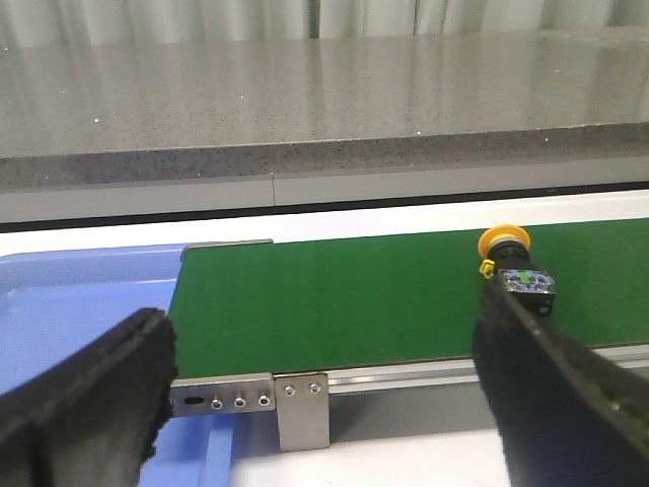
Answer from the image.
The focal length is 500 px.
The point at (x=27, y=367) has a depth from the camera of 41 cm.
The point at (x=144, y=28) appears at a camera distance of 111 cm.
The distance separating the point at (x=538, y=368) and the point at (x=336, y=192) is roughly 53 cm.
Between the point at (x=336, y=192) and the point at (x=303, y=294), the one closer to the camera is the point at (x=303, y=294).
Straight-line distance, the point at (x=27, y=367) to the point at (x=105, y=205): 24 cm.
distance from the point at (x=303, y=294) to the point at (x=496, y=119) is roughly 38 cm
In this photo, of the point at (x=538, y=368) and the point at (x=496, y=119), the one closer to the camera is the point at (x=538, y=368).
